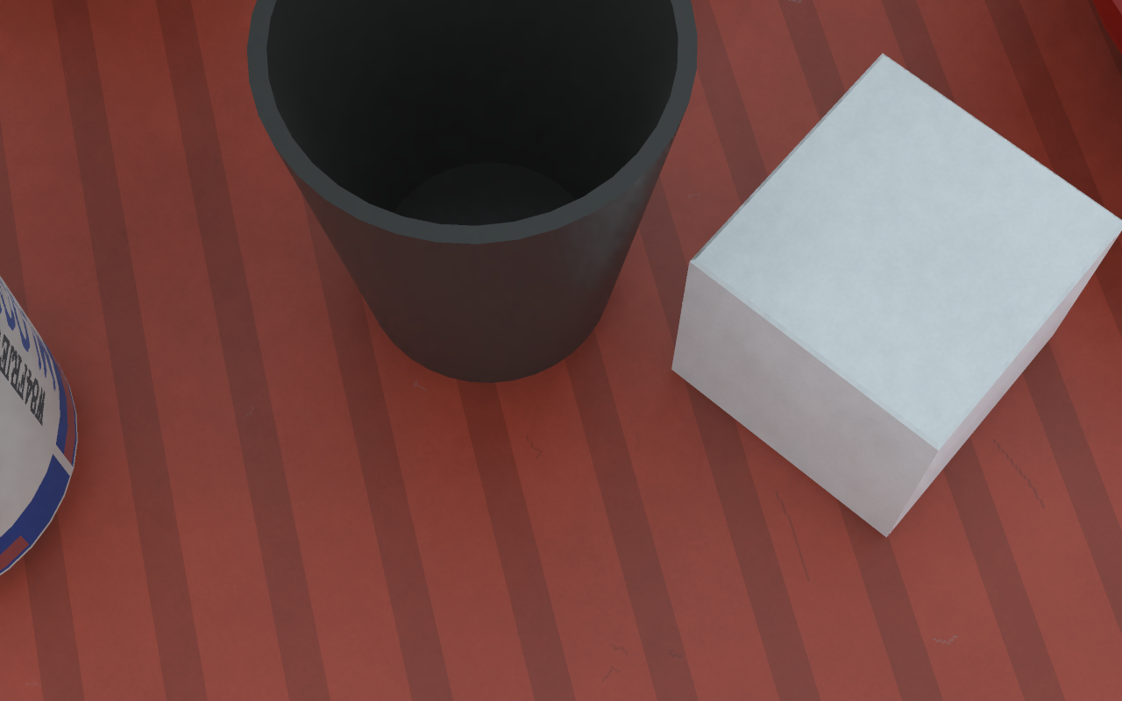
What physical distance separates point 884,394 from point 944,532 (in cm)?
5.3

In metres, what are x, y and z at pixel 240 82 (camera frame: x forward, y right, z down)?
(0.362, -0.066, -0.055)

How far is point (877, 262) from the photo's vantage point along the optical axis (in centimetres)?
29.3

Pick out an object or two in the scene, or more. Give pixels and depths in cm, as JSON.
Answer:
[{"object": "cup", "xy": [476, 157], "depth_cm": 34.9}]

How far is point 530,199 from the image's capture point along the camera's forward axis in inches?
13.69

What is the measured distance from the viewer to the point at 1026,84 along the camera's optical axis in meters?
0.36

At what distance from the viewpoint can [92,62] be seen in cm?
36.4

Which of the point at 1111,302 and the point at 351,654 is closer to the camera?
the point at 351,654

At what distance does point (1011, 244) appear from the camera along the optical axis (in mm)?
295

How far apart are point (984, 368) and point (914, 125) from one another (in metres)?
0.05

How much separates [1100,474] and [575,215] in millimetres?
128

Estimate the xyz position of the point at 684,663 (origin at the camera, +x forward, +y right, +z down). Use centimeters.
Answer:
(31.6, 2.2, 5.6)

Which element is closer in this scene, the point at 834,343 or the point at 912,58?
the point at 834,343

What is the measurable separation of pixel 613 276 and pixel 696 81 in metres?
0.07

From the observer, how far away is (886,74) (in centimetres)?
30.8

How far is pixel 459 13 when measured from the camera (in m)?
0.31

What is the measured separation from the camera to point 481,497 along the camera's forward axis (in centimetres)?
32.8

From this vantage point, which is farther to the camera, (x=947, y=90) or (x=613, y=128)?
(x=947, y=90)
